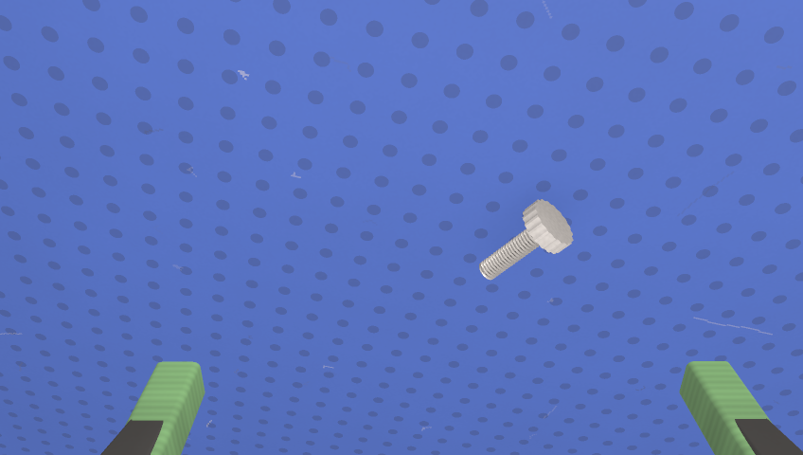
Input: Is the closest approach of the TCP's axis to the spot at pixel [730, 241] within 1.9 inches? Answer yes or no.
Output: No
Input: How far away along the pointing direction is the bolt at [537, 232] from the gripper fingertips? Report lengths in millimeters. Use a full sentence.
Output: The along-axis distance from the fingertips to the bolt at [537, 232] works out to 10 millimeters.
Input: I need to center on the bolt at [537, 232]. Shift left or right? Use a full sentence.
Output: With respect to the fingers, the bolt at [537, 232] is located on the right.
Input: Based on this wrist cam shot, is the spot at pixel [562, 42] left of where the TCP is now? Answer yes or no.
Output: No
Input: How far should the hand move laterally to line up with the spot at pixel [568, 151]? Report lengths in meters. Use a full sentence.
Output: The left/right displacement of the spot at pixel [568, 151] relative to the tool tip is 0.026 meters right.
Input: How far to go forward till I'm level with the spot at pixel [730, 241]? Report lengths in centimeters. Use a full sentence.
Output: In the gripper's forward direction, the gap from the tips to the spot at pixel [730, 241] measures 2.0 centimeters.
